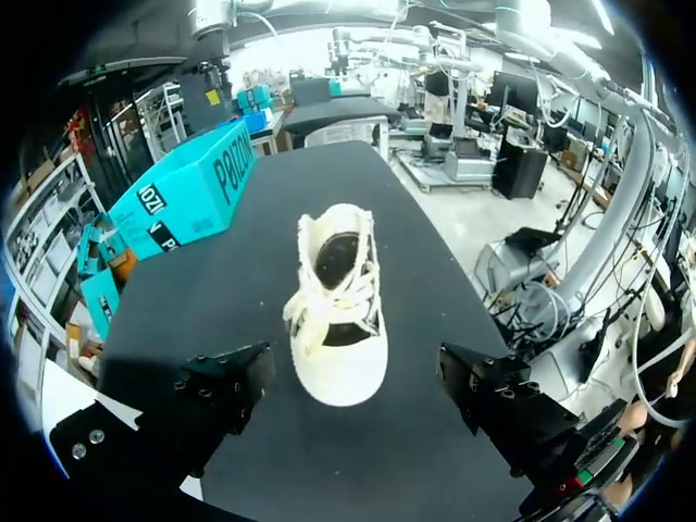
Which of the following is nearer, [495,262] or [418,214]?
[418,214]

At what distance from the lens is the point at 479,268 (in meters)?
1.038

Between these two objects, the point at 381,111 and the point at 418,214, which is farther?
the point at 381,111

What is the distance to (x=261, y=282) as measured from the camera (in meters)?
0.309

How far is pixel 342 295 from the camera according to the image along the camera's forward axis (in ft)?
0.635

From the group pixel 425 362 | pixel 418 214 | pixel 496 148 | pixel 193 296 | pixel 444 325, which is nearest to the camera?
pixel 425 362

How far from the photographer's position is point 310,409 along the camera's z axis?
0.642ft

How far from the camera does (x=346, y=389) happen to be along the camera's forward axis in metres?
0.179

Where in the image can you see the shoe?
(336, 315)

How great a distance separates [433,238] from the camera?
352 mm

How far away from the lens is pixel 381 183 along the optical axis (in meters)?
0.478

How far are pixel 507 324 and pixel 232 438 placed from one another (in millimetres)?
1083

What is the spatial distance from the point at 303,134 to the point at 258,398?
4.474ft

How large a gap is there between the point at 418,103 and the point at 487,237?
126.17 inches

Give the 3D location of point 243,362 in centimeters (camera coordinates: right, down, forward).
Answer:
(-4.7, 3.8, 7.9)

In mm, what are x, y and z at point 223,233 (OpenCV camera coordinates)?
(-267, -72, 396)

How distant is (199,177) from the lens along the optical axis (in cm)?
30.2

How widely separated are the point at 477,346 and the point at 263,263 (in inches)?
12.49
